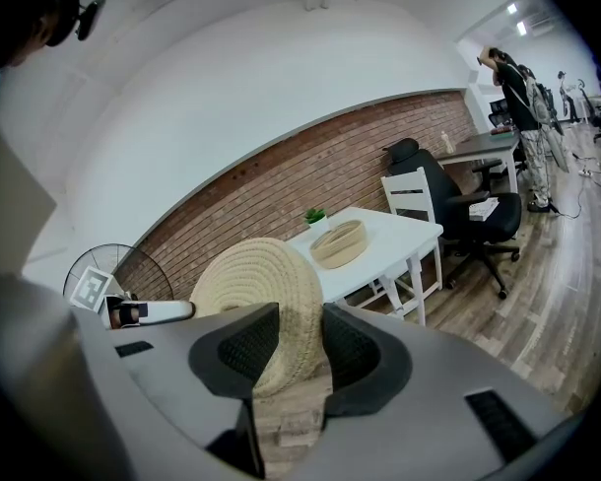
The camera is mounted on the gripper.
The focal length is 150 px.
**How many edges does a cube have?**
Twelve

**Would pixel [278, 171] be farther from the viewpoint than the point @ [259, 279]?**
yes

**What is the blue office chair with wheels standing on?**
The office chair is black; it's on a wood-look floor.

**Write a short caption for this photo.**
A gripper holds a round woven item in a room with a brick-patterned wall.

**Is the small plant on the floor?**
No, it's on the table.

**How far away does pixel [270, 154] sit from the point where this was shot? Answer in cm. Leave out the unit.**
101.7

**Camera-to-point @ [339, 243] range? Answer in cm. Leave out the unit.**
47.2

**Relative to the camera, is pixel [180, 282] nearer than pixel [245, 123]?**
no

